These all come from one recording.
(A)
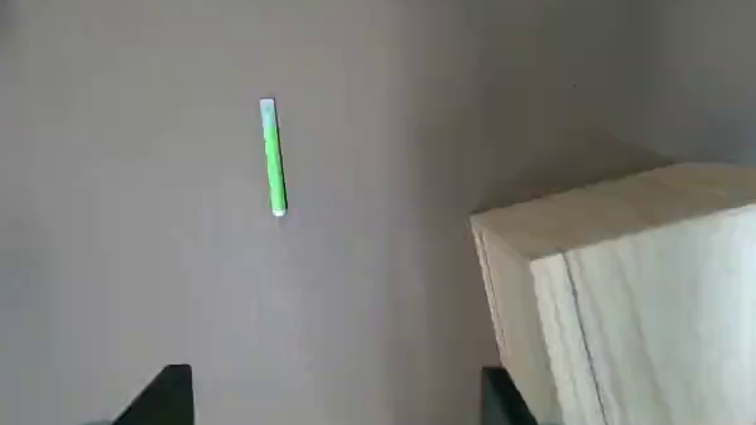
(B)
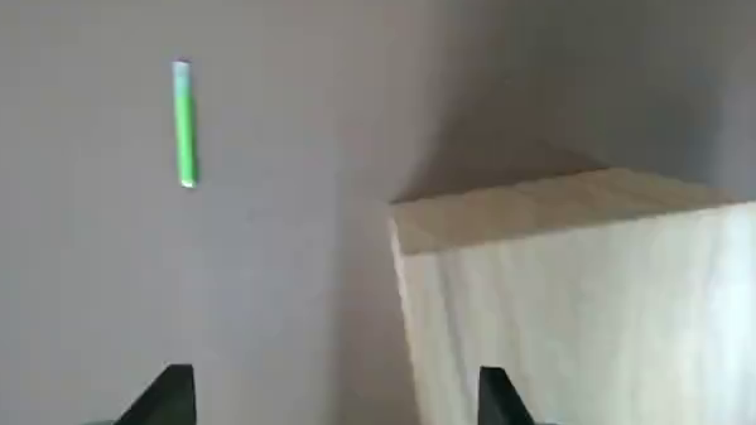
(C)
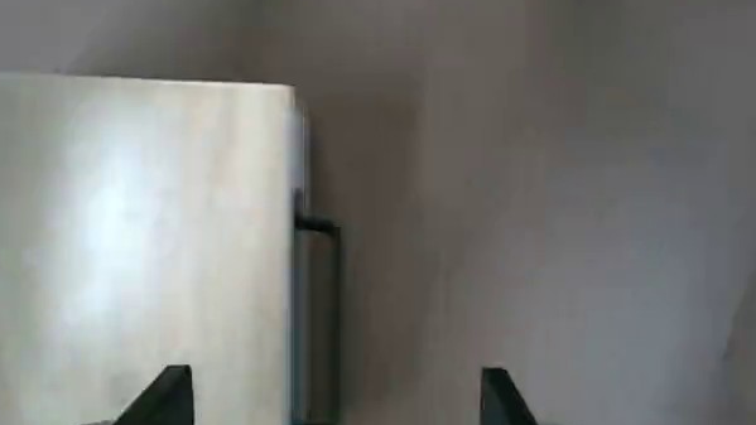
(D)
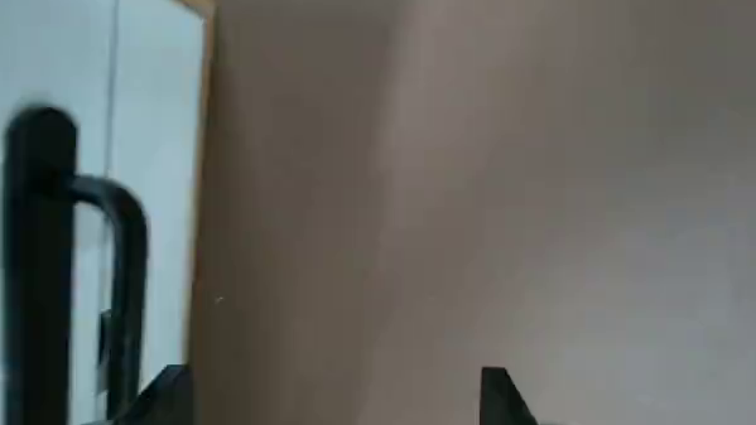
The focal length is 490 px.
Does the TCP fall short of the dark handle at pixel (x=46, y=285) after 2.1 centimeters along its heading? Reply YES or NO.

NO.

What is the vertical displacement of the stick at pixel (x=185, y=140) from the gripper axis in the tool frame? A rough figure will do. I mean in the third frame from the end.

Up: 8 centimeters.

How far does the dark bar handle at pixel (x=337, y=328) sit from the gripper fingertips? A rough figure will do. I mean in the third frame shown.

36 centimeters.

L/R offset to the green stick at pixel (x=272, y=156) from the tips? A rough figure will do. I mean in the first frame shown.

Left: 10 centimeters.

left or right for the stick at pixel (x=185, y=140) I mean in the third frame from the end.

Left.

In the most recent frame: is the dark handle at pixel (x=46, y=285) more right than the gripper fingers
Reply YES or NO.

NO.

